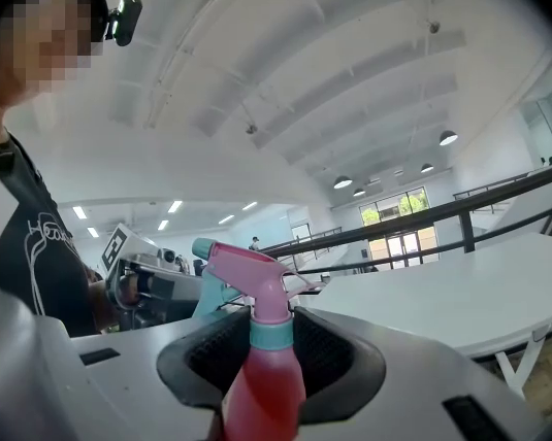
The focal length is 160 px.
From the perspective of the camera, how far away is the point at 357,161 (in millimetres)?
6017

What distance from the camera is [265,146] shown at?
4454 millimetres

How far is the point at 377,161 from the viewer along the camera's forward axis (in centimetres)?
601.3

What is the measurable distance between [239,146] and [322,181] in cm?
485.9

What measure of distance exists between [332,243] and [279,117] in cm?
373.9

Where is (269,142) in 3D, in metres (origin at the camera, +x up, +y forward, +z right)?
(2.239, 4.279, -0.172)

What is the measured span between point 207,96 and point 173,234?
6.596m

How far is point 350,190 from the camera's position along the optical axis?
24.289 ft

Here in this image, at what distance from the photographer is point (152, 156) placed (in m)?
2.190

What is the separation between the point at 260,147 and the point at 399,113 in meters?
4.380

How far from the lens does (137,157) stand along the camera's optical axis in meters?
1.999

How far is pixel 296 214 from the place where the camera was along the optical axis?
701.3 centimetres

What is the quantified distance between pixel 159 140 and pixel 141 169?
0.681 meters

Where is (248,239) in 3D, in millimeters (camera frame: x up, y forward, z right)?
(-976, 7905, -1438)

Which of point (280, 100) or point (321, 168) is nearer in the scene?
point (280, 100)

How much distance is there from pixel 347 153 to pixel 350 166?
1.032 metres

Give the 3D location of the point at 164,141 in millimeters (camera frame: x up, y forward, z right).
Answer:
(1499, 2385, -2033)

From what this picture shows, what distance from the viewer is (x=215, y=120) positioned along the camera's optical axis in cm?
290.1

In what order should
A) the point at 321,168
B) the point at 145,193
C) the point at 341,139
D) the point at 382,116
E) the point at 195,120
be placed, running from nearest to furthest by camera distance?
the point at 145,193
the point at 195,120
the point at 382,116
the point at 341,139
the point at 321,168

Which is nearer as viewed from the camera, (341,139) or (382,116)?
(382,116)

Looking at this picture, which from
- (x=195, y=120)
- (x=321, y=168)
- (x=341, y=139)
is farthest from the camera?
(x=321, y=168)

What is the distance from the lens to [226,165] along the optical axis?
11.495 ft

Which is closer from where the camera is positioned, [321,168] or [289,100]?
[289,100]
